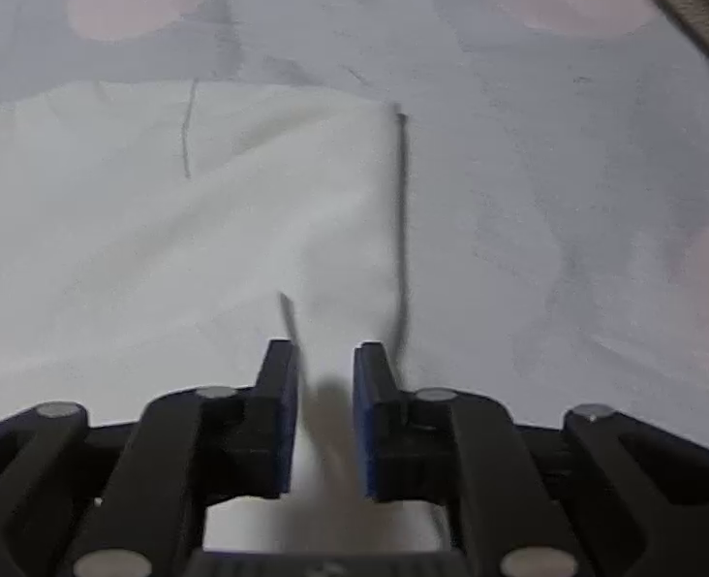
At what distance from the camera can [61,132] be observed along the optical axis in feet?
0.80

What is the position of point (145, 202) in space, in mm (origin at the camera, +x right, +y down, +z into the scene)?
(-67, -27, 226)

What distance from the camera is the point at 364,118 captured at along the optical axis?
0.741 feet

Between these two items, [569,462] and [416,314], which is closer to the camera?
[569,462]

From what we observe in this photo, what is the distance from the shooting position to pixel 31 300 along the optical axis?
21.8cm

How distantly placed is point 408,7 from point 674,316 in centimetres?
14.4

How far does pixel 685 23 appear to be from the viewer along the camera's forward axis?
242 millimetres

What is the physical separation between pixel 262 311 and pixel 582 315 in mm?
92

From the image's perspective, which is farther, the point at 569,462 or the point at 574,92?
the point at 574,92

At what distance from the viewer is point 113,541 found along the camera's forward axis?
63 millimetres

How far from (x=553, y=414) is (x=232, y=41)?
0.556 feet

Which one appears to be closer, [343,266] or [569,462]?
[569,462]

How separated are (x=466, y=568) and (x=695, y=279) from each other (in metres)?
0.17

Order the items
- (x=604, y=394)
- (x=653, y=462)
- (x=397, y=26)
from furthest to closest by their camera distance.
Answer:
1. (x=397, y=26)
2. (x=604, y=394)
3. (x=653, y=462)

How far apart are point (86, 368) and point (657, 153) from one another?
0.630ft

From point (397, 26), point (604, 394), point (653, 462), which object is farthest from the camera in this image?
point (397, 26)

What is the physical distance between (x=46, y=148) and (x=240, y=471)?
0.19 m

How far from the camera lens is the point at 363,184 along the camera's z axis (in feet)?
0.71

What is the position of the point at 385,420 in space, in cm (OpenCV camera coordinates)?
(0.4, 1.9, 10.2)

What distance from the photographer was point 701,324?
0.650 ft

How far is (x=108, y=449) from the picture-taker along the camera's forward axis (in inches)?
3.37

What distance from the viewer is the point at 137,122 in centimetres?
24.1

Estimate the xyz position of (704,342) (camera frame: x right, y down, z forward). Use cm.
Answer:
(10.3, 1.8, 19.6)
